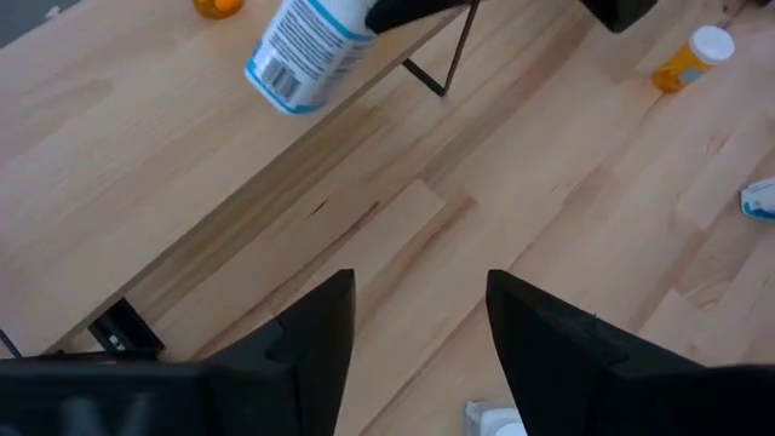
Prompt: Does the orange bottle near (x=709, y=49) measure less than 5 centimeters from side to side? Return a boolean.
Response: True

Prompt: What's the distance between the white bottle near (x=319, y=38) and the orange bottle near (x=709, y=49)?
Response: About 45.7 centimeters

